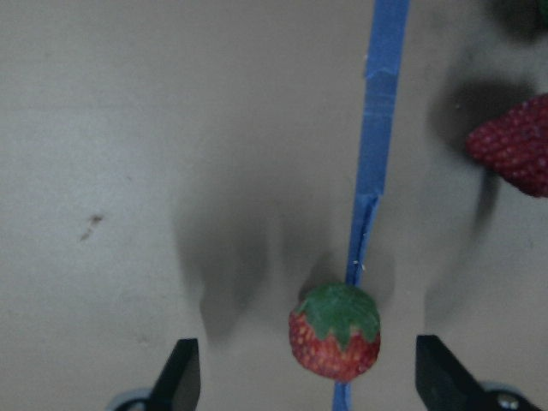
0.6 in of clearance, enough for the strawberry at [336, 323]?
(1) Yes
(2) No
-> (2) No
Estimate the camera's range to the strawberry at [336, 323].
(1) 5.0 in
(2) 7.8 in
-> (1) 5.0 in
